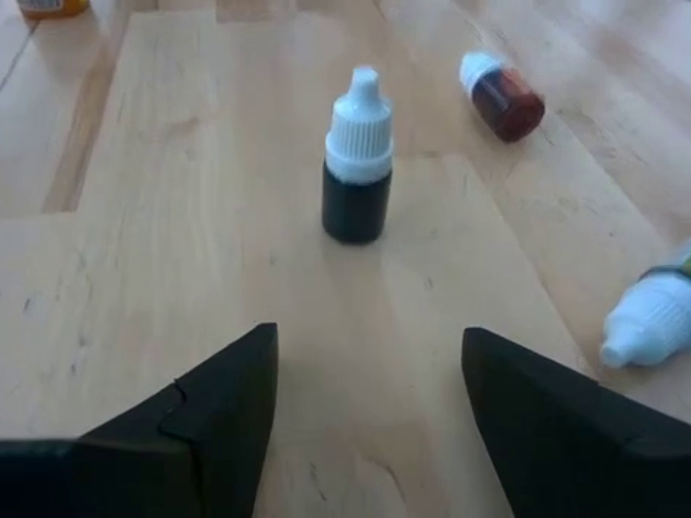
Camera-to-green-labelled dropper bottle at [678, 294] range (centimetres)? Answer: 10.8 centimetres
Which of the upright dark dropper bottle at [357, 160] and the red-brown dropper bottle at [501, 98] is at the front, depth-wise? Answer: the upright dark dropper bottle
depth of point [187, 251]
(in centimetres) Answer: 13.2 centimetres
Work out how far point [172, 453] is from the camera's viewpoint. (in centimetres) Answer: 5.2 centimetres
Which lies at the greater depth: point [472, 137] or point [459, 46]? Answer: point [459, 46]
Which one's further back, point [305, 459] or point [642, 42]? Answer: point [642, 42]
